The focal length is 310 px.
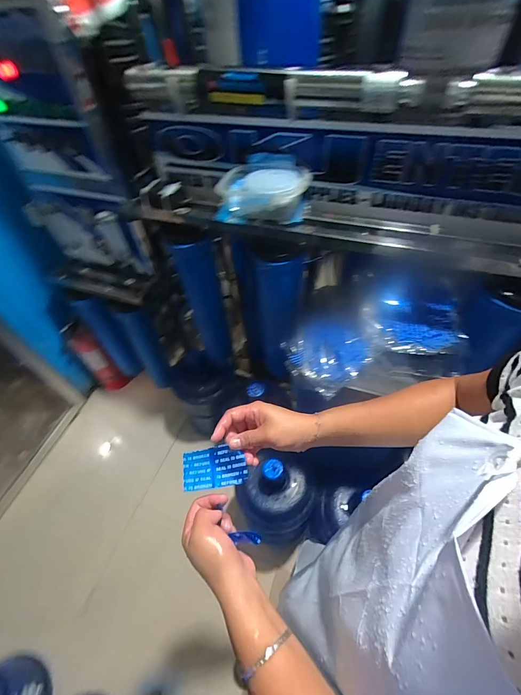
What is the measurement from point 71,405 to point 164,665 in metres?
1.106

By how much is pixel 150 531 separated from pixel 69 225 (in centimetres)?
117.5

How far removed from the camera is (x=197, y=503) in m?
0.391

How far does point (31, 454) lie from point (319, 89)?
1.771m

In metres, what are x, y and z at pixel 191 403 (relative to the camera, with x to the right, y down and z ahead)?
(-0.260, 0.211, 1.189)

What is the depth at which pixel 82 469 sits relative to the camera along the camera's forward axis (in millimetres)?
1414

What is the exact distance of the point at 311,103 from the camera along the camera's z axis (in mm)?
568

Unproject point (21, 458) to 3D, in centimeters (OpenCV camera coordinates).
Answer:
(-111.4, 51.4, 146.5)

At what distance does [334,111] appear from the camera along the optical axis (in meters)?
0.565

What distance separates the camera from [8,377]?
6.156 ft

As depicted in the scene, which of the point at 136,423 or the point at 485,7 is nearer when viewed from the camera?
the point at 485,7

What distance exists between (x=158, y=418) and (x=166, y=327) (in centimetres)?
48.3

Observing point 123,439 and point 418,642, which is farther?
point 123,439

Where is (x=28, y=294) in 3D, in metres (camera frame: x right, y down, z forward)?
(-0.952, -0.219, 1.279)

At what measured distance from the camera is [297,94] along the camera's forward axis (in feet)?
1.845

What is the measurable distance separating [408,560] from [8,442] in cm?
193.8

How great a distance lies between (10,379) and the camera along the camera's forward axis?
6.185 ft

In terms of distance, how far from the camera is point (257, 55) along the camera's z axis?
23.59 inches

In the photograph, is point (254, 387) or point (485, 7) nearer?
point (485, 7)

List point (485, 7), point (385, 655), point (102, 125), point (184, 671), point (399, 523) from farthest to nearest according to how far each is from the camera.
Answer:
point (184, 671) > point (102, 125) > point (485, 7) > point (399, 523) > point (385, 655)

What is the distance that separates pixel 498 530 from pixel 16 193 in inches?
55.72

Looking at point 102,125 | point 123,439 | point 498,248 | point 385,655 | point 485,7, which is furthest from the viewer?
point 123,439

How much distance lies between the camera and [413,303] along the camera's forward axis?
2.353 feet
